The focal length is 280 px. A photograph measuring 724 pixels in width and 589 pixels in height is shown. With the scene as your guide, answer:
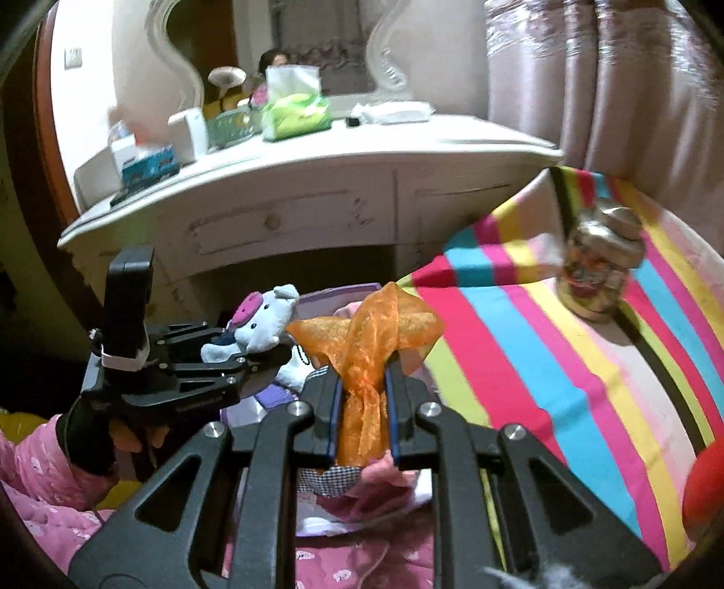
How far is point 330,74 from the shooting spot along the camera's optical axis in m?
0.664

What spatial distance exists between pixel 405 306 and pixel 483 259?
322 millimetres

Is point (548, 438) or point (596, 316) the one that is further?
point (596, 316)

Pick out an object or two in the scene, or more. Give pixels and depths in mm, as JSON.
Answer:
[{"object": "jar", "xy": [597, 267], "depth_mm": 298}, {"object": "striped cloth", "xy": [566, 363], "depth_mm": 278}, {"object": "box", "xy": [335, 290], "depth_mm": 419}, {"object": "plush", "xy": [263, 322], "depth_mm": 181}, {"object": "orange organza pouch", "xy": [367, 335], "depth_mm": 120}, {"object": "white dresser", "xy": [308, 200], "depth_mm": 461}]

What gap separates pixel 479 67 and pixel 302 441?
1.065 m

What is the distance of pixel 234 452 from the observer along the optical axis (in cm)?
6.4

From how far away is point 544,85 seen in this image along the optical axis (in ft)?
1.417

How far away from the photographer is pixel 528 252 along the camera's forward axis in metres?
0.408

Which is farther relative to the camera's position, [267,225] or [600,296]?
[267,225]

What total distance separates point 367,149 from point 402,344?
36.0 cm

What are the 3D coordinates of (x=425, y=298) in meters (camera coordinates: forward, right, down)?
(0.384, 0.083, 0.015)

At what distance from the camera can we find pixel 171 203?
1.212ft

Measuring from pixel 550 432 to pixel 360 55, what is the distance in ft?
3.196

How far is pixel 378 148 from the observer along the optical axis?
1.295ft

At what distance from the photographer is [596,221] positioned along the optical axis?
28.6 centimetres

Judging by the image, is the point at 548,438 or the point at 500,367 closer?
the point at 548,438

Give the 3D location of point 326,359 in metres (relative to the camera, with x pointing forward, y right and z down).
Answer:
(0.119, -0.017, 0.031)

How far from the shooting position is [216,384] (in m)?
0.129
